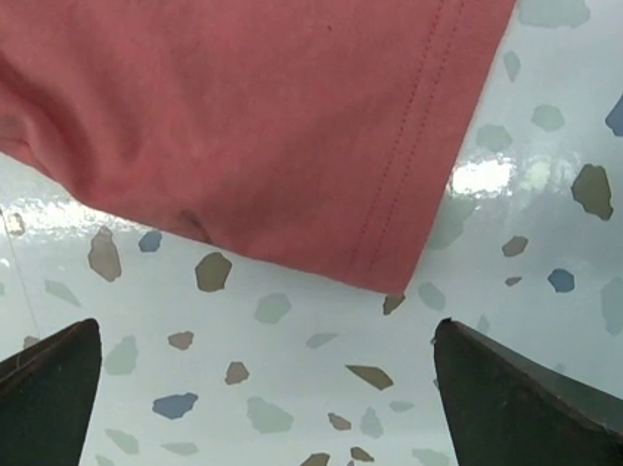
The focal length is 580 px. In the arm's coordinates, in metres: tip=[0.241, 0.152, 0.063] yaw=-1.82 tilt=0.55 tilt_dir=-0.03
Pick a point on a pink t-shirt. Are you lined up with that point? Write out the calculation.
Pink t-shirt: pixel (248, 80)
Where the gripper would land: (288, 267)
Offset right in the picture ≈ -0.012 m
Offset up in the picture ≈ 0.061 m
Picture right, in the arm's axes = (cos(yaw), sin(yaw)) = (cos(-1.82), sin(-1.82)) = (-0.247, -0.969)
Picture up, in the arm's axes = (-sin(yaw), cos(yaw)) = (0.969, -0.247)
Move = offset right × picture right + offset up × picture up = -0.012 × (-0.247, -0.969) + 0.061 × (0.969, -0.247) = (0.062, -0.003) m
Goal = tip + move = (0.241, 0.152) + (0.062, -0.003) = (0.303, 0.149) m
Distance to move = √(0.062² + (-0.003)²) = 0.062 m
Lined up (within 0.02 m)? 0.062 ≥ 0.02, so no
